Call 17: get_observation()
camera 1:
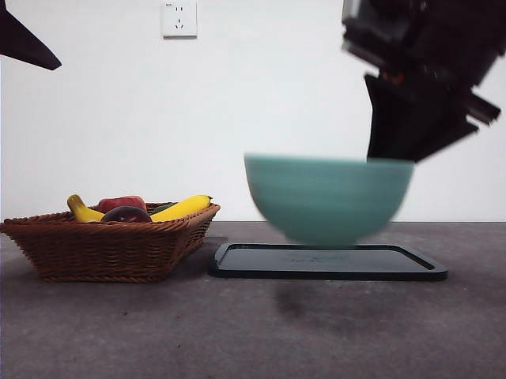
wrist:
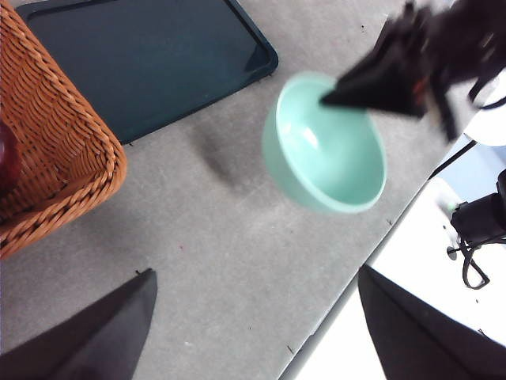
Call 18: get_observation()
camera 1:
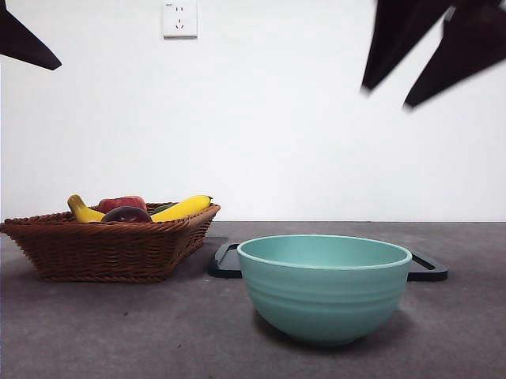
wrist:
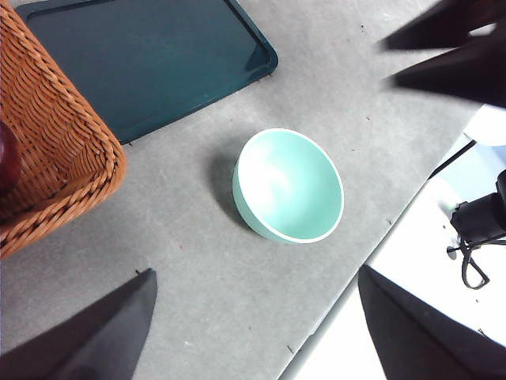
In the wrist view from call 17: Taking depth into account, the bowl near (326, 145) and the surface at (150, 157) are 17.9 centimetres apart.
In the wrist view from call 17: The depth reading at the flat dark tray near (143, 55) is 38.9 centimetres.
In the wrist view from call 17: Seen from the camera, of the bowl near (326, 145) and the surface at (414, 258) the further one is the surface at (414, 258).
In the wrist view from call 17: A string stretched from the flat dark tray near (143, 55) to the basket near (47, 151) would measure 15.3 centimetres.
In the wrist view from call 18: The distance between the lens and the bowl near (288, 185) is 41.6 centimetres.
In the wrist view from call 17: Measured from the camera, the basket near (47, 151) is 29.8 centimetres away.
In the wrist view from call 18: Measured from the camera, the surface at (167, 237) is 33.0 centimetres away.
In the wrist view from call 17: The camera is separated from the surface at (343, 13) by 61.7 centimetres.
